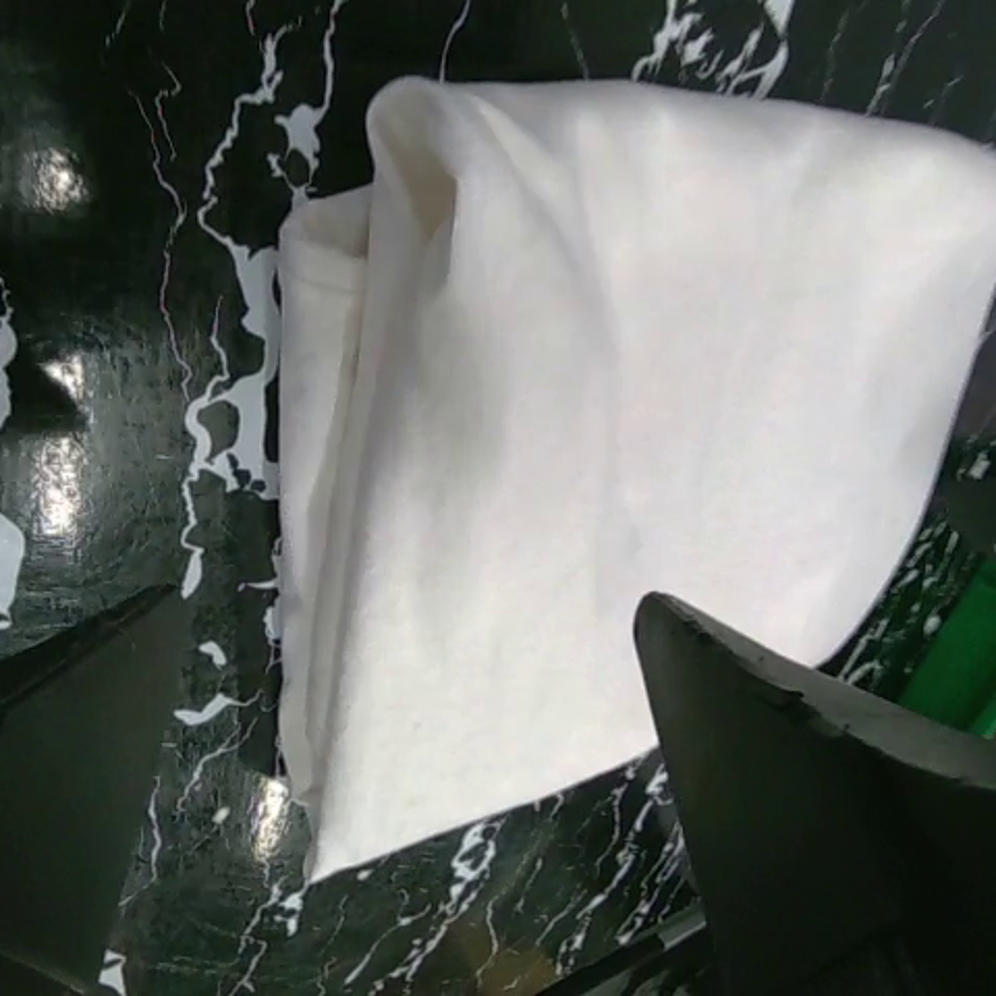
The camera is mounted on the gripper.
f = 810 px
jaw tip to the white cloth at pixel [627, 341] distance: 3.7 inches
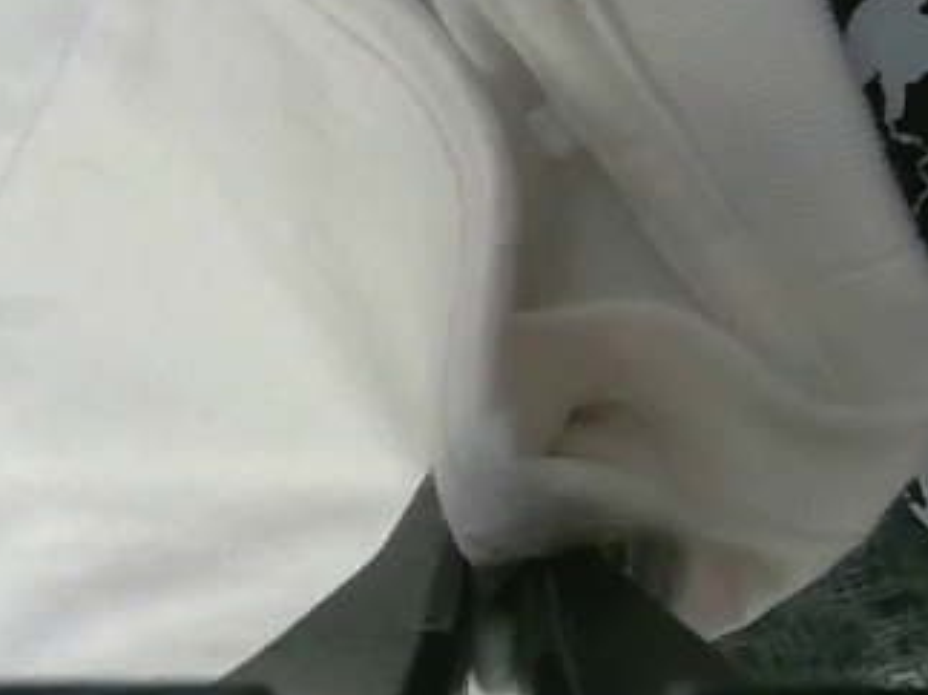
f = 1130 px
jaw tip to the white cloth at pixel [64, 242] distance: 2.8 inches
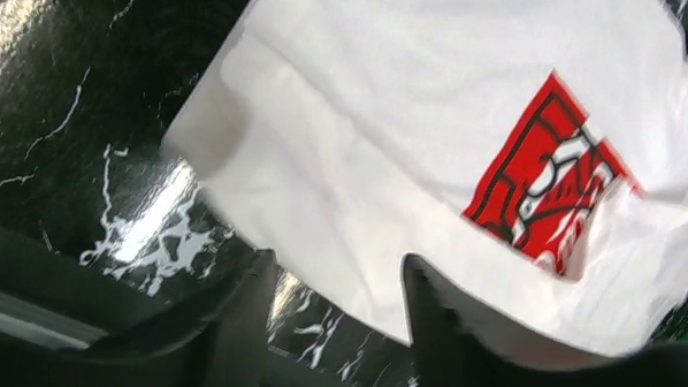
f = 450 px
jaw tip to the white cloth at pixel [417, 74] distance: 7.6 inches
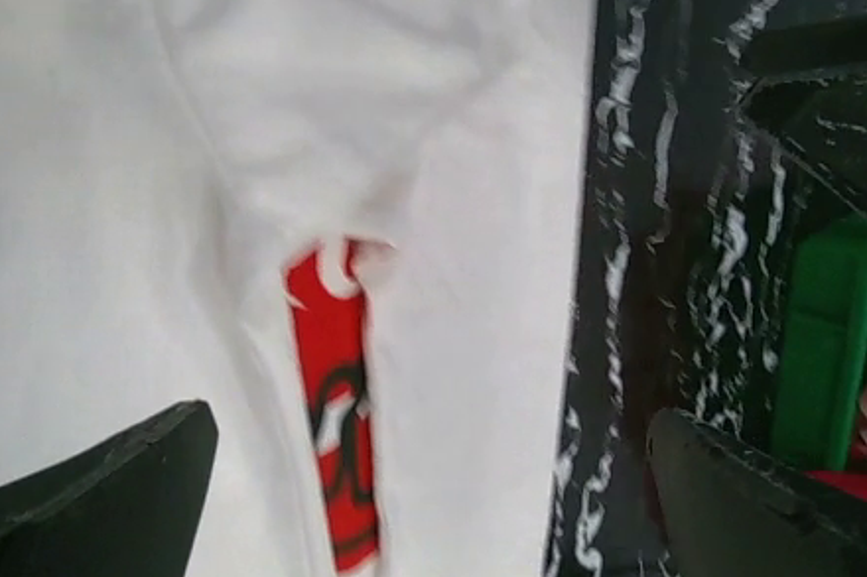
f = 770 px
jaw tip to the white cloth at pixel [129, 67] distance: 5.3 inches
